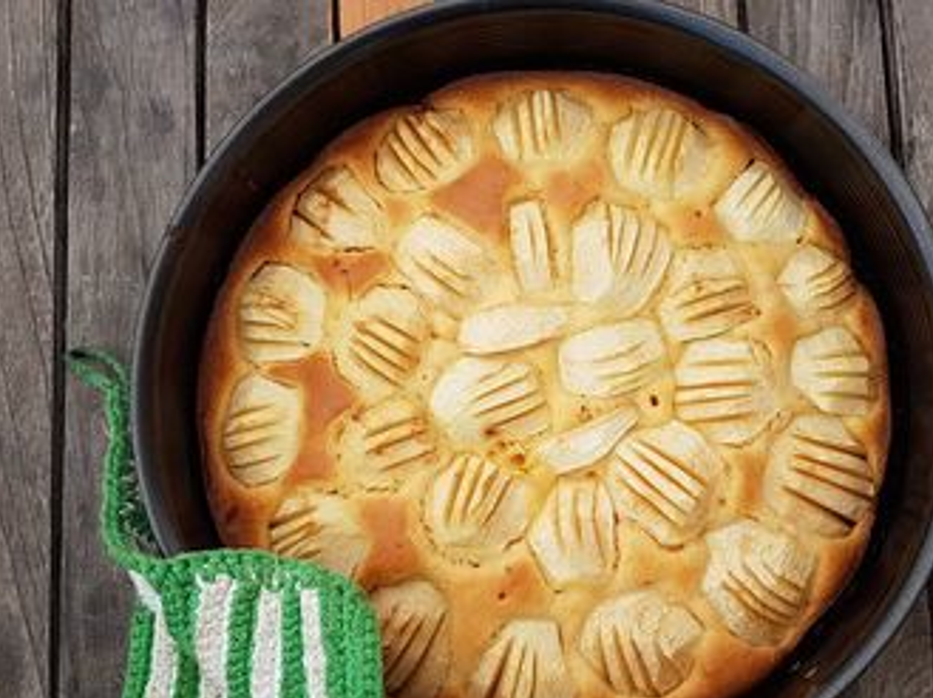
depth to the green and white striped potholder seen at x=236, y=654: 81.5 centimeters
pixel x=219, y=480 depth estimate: 85.9 centimeters
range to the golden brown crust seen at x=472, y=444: 83.7 centimeters
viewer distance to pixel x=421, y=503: 83.8 centimeters
